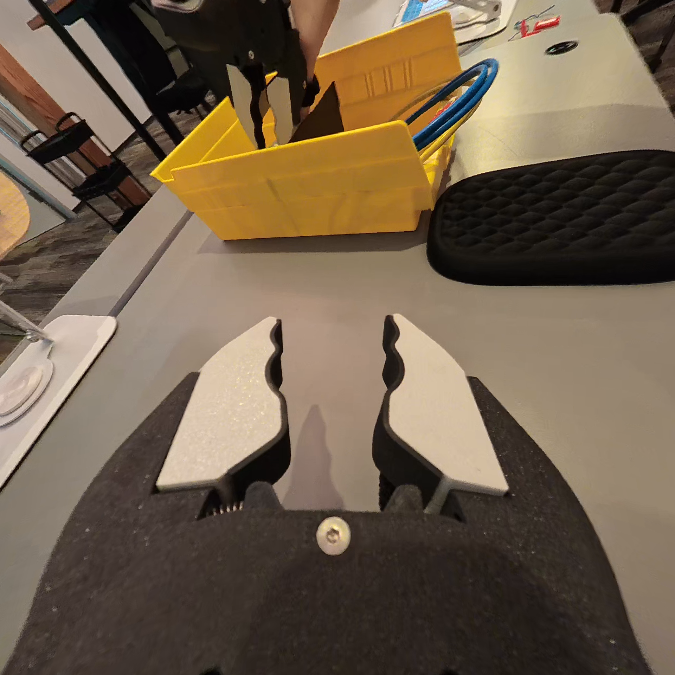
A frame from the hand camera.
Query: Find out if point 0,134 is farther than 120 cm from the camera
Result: yes
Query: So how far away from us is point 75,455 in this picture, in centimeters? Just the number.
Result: 26.6
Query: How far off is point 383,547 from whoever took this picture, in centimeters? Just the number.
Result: 4.8
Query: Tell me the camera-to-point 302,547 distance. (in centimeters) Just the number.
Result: 4.8
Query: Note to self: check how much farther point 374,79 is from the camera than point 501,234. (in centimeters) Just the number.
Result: 11.9
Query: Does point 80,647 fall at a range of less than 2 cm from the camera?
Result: no
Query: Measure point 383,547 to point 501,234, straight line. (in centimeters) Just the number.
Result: 24.0
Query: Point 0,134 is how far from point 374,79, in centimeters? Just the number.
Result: 427.8
